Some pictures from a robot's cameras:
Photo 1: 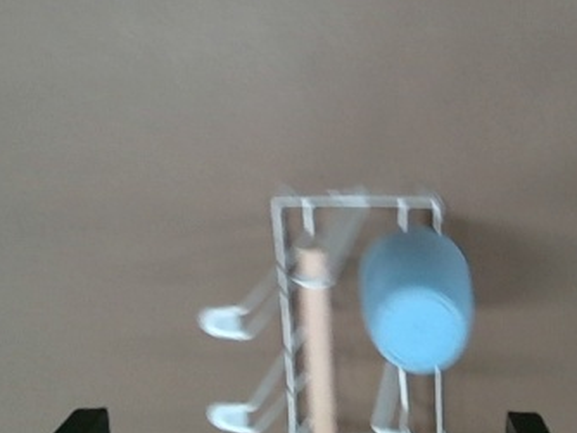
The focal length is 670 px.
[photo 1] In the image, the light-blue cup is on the right.
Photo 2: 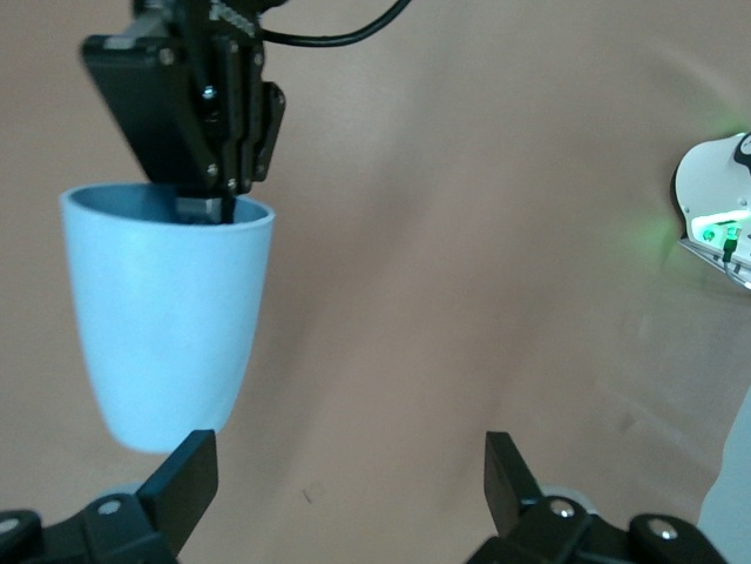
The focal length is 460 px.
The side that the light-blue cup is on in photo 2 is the left.
